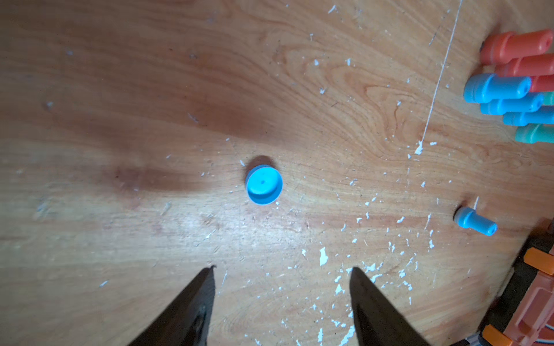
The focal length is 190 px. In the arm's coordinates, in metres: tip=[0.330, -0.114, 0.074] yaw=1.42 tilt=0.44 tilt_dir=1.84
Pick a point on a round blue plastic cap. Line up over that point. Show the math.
Round blue plastic cap: pixel (264, 185)
Spot straight below the gripper: (250, 217)
Gap right in the image ≈ 0.010 m
Gap up in the image ≈ 0.025 m
Image right, in the arm's axes = (cos(yaw), sin(yaw)) = (cos(1.42), sin(1.42)) = (0.150, 0.989)
Image up, in the arm's axes = (-sin(yaw), cos(yaw)) = (-0.989, 0.150)
Move = gap right × image right + gap up × image up = 0.010 × (0.150, 0.989) + 0.025 × (-0.989, 0.150) = (-0.023, 0.014) m
Goal = tip + move = (0.330, -0.114) + (-0.023, 0.014) = (0.307, -0.100) m
Length of the move = √((-0.023)² + 0.014²) = 0.027 m
Lined up to begin with (within 0.02 m)? 0.027 ≥ 0.02, so no
